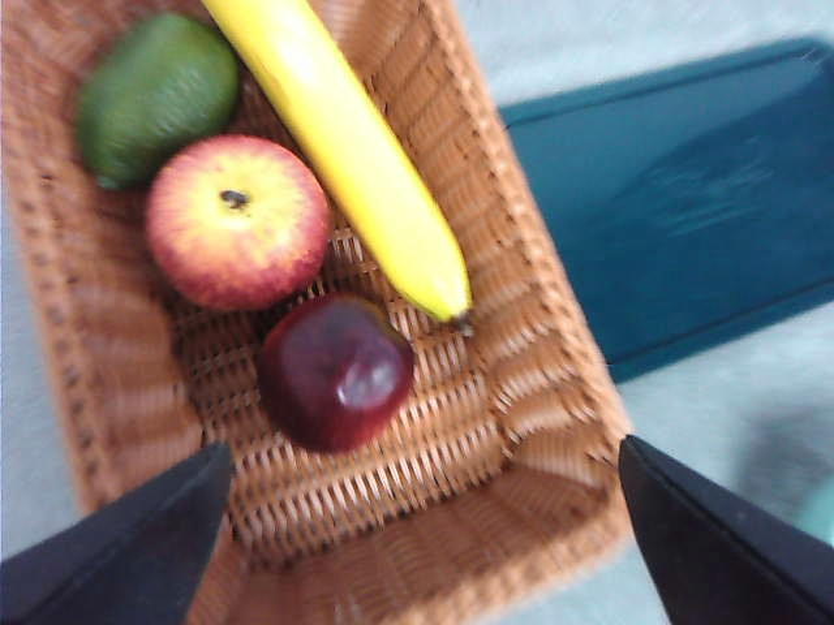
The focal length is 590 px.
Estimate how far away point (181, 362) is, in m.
0.263
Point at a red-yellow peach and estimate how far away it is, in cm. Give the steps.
Position in the image: (237, 222)
Edge pixels: (194, 143), (280, 300)
Apparent size = √((280 - 194)² + (300 - 143)²) = 179 px
True size ≈ 6.7 cm
Depth = focal length · true size / apparent size = 590 · 6.7 / 179 = 22.1 cm
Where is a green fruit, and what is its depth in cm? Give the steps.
Position in the image: (158, 95)
Edge pixels: (78, 147), (227, 44)
Apparent size = √((227 - 78)² + (147 - 44)²) = 181 px
True size ≈ 7.6 cm
Depth = focal length · true size / apparent size = 590 · 7.6 / 181 = 24.8 cm
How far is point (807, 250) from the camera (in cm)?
34.4
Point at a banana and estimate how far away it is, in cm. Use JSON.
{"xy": [345, 156], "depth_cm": 25.7}
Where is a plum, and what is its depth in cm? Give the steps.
Position in the image: (335, 373)
Edge pixels: (278, 428), (387, 319)
Apparent size = √((387 - 278)² + (428 - 319)²) = 154 px
True size ≈ 6.0 cm
Depth = focal length · true size / apparent size = 590 · 6.0 / 154 = 23.0 cm
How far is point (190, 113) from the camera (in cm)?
24.5
